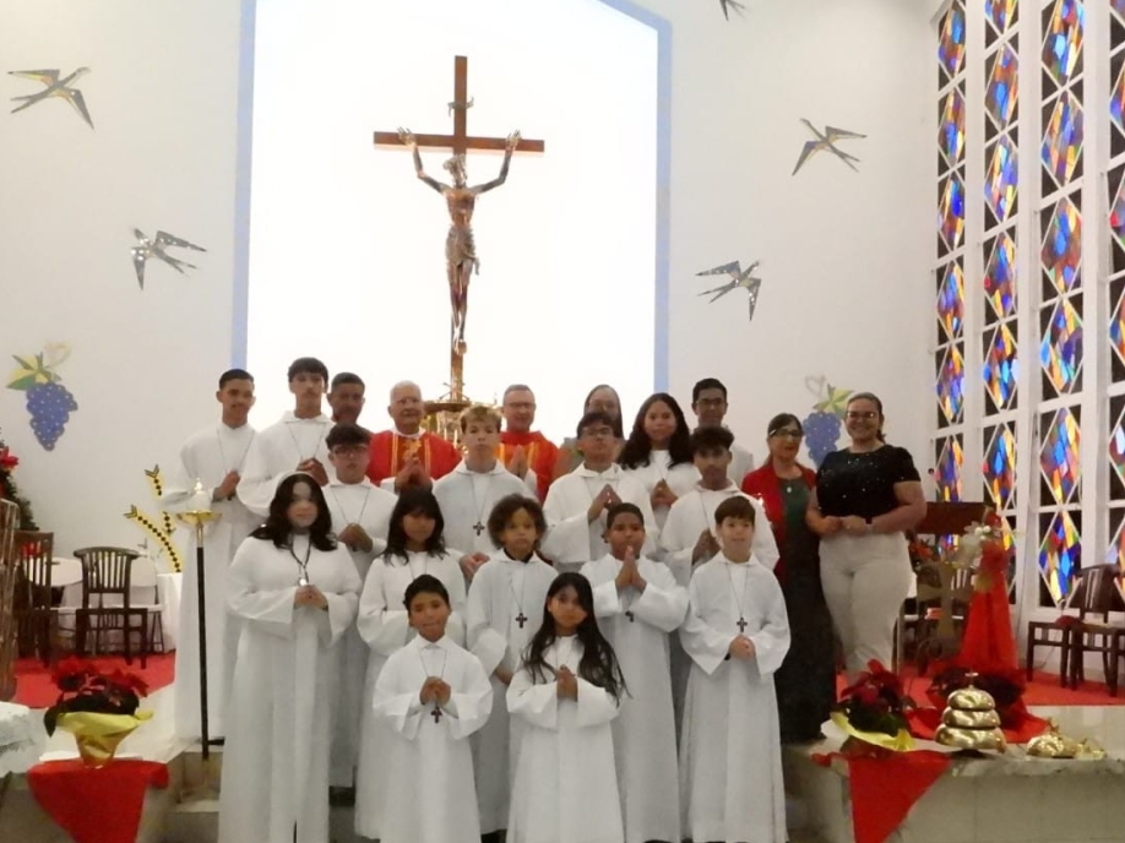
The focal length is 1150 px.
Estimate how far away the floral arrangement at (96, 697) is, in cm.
421.9
